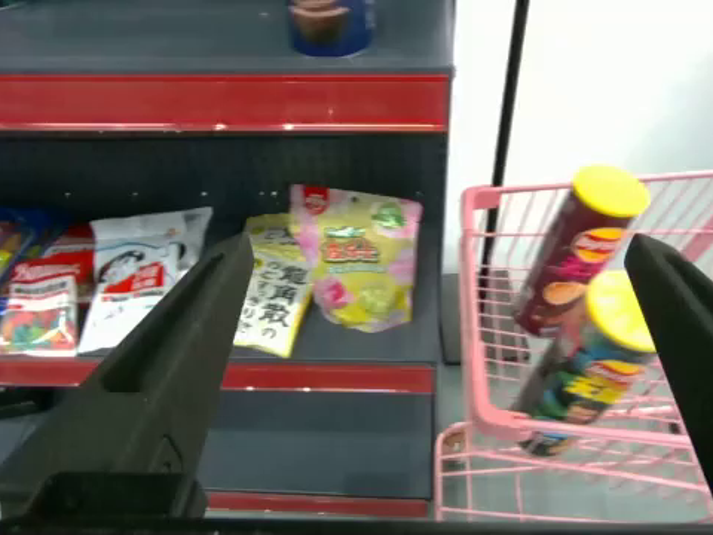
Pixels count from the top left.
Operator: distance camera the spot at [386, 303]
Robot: 664 millimeters.
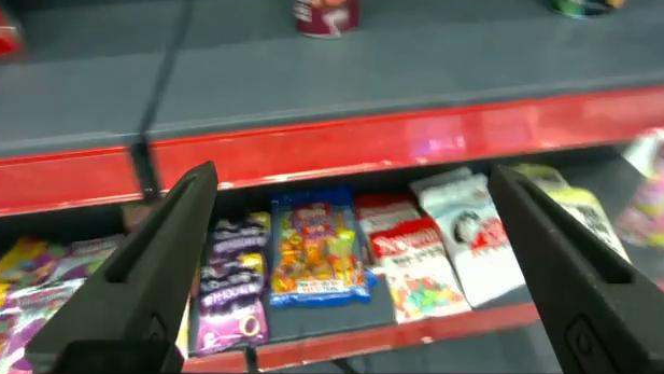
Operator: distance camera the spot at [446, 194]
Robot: 659 millimeters.
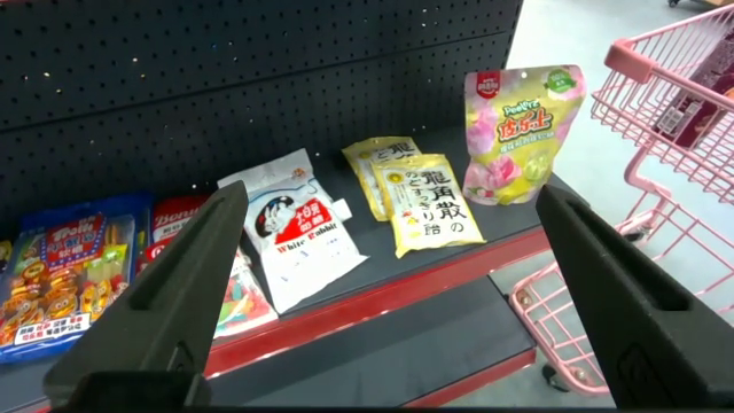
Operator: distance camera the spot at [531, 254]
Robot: 575 millimeters.
